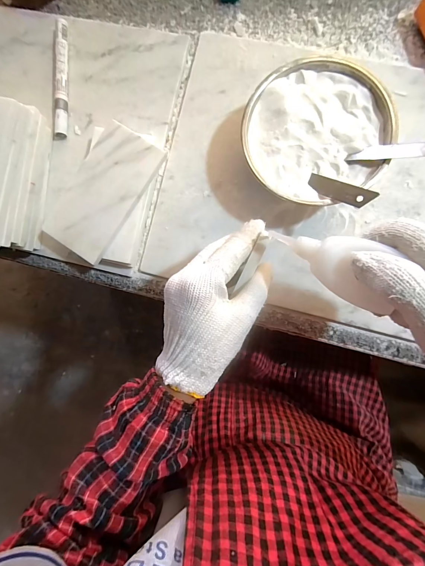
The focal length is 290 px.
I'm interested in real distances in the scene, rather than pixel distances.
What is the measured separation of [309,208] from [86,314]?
1072mm

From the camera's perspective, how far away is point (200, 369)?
0.744ft

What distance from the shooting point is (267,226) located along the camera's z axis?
33.6cm

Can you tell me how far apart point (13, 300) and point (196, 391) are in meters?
1.276

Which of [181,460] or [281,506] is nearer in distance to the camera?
[281,506]

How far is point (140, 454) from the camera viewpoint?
22.7 centimetres

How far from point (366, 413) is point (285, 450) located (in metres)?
0.216

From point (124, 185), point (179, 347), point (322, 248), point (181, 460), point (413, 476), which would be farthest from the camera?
point (413, 476)

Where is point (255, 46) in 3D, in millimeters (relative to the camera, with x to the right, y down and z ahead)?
(52, -286, 347)

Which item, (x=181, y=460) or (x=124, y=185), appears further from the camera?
(x=124, y=185)

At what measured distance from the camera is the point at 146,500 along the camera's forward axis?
10.16 inches

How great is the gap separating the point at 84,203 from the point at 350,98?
0.302m

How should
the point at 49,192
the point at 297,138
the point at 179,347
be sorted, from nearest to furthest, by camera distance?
the point at 179,347 → the point at 297,138 → the point at 49,192

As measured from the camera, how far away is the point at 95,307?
1.167 m

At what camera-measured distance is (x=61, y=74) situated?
35.1 cm

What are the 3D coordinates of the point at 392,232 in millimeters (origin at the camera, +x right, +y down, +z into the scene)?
(123, -34, 196)

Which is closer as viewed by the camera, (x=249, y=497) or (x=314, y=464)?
(x=249, y=497)

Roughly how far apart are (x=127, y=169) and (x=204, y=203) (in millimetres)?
94

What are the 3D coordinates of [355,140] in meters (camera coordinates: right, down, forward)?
(0.144, -0.144, 0.289)

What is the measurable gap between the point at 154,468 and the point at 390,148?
36.1cm

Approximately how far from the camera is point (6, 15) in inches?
14.80

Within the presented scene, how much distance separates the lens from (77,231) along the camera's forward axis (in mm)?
322

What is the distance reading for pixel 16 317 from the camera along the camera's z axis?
121.0cm
